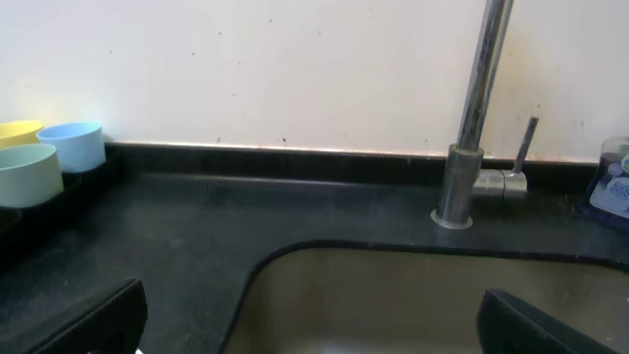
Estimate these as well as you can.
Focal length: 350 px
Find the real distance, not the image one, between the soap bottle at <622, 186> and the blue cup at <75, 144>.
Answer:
Approx. 68.2 cm
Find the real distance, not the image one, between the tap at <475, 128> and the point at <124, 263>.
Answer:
Approx. 39.6 cm
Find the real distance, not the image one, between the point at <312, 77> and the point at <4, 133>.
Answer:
Approx. 43.2 cm
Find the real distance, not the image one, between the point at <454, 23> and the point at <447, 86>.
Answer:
Approx. 7.6 cm
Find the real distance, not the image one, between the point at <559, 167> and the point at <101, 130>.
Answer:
Approx. 64.3 cm
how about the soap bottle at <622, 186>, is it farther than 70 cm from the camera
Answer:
No
